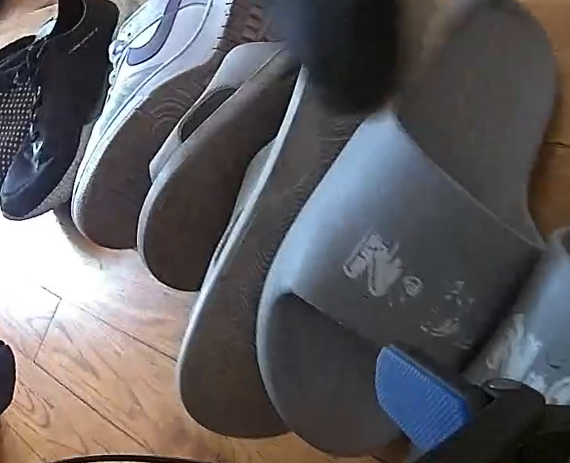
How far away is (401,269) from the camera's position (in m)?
0.262

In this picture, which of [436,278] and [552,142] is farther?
[552,142]

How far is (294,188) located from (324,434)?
13.5 centimetres

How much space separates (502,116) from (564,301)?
0.128 metres

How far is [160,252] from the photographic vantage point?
402mm

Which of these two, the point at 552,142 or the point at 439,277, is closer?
the point at 439,277

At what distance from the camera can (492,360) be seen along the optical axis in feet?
0.867

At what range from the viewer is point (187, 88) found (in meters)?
0.418

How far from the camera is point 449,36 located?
1.037ft

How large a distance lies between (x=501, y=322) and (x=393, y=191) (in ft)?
0.271

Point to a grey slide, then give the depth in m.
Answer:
[424, 217], 0.259 m

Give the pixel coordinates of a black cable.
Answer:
[138,458]

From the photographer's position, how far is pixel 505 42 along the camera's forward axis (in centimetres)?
32.7

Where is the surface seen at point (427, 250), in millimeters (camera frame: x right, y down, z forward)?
(64, 8, 259)

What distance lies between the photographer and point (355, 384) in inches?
11.91

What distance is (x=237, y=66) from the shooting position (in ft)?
1.261

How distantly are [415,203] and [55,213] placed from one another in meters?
0.559

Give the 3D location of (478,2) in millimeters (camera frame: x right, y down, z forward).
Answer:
(120, -137, 324)
